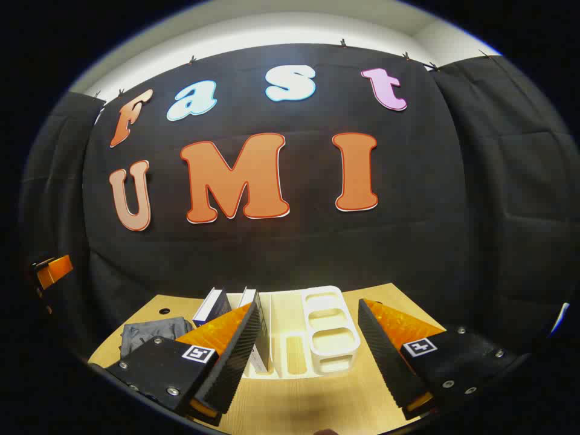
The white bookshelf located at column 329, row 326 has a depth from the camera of fourteen inches.
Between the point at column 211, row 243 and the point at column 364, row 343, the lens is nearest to the point at column 364, row 343.
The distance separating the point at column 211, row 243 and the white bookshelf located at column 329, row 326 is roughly nineteen inches.
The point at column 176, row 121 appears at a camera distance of twenty-one inches.
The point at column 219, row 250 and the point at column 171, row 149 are eighteen inches apart.
